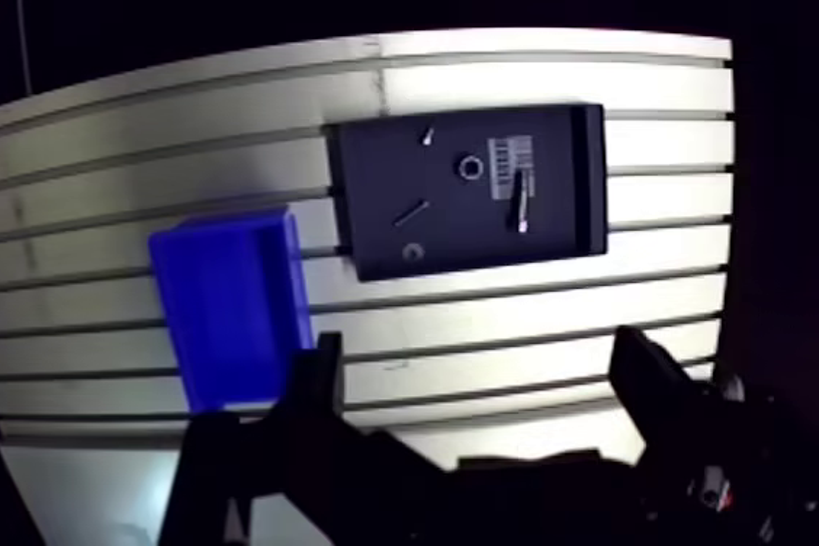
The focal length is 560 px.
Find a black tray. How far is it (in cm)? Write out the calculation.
Pixel: (376, 174)
Edge pixels: (463, 110), (479, 268)
Size in the image = sqrt((479 - 463)^2 + (268 - 110)^2) = 159 px
Physical size: about 13.0 cm
Depth = focal length * physical size / size in the image = 560 * 13.0 / 159 = 45.8 cm
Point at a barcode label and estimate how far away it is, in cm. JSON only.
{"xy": [503, 150], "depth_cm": 43.3}
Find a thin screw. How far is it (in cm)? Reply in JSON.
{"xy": [411, 212], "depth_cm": 44.3}
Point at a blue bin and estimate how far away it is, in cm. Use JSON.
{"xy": [227, 305], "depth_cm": 47.1}
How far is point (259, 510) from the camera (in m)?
0.536
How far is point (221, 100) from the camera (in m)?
0.419
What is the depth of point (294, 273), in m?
0.407
